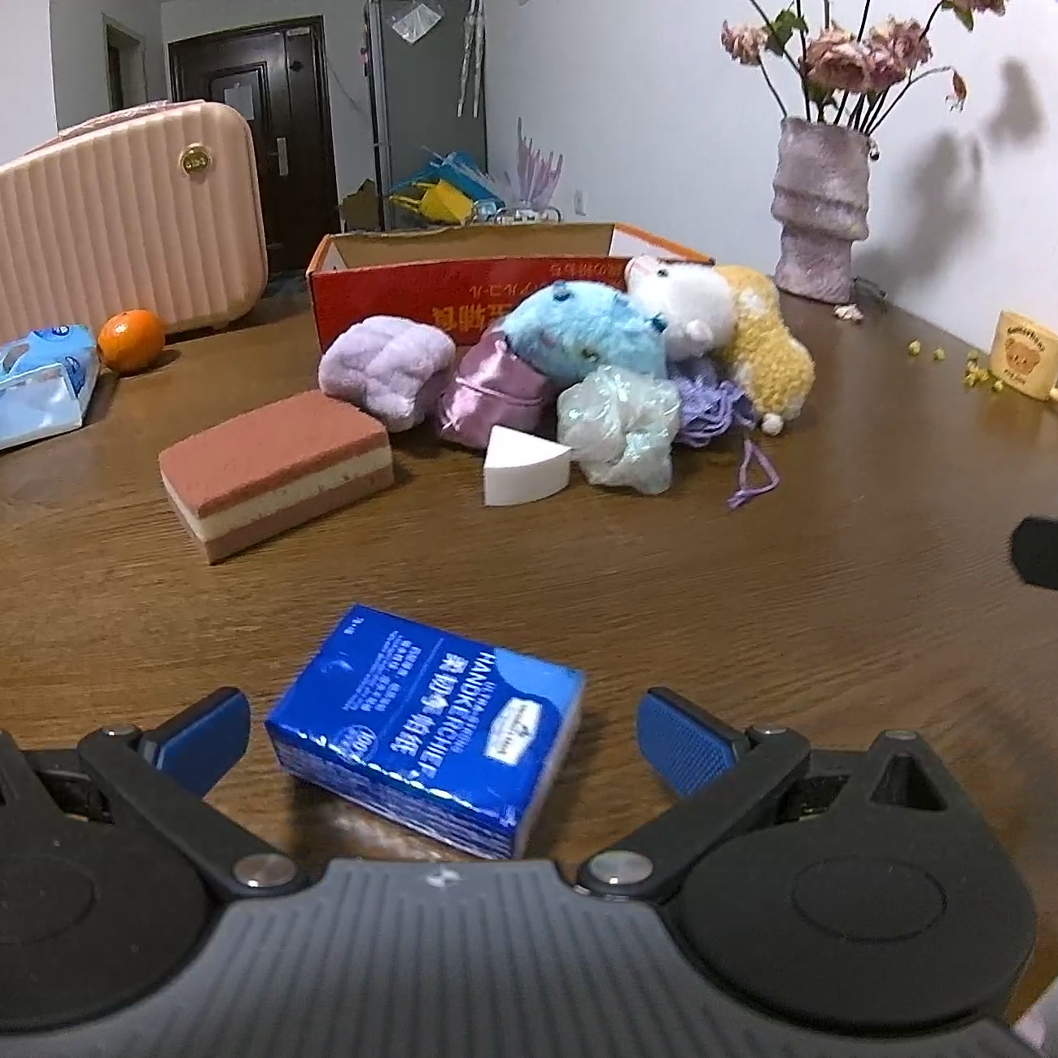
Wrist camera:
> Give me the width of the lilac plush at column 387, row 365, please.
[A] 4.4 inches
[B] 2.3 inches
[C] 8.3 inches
[B]
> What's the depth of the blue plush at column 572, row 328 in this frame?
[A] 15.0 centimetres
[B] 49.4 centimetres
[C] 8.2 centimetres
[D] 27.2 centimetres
[D]
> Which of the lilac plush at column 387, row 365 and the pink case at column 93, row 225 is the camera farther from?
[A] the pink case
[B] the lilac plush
[A]
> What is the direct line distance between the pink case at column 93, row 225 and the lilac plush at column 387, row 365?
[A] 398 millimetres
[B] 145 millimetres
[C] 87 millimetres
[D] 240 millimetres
[A]
